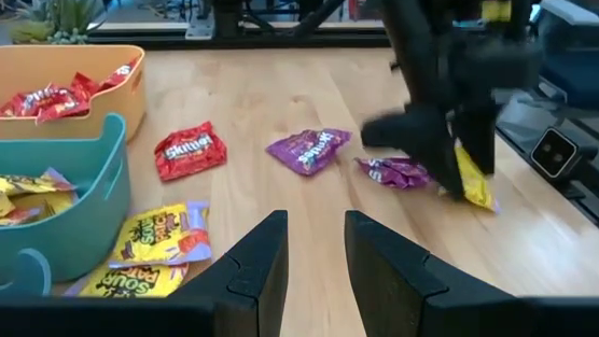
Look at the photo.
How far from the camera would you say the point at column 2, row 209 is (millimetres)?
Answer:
Maybe 266 mm.
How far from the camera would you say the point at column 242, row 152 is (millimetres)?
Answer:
Maybe 414 mm.
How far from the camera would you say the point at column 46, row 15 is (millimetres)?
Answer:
Maybe 520 mm.
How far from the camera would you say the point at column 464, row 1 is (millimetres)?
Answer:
Maybe 270 mm.
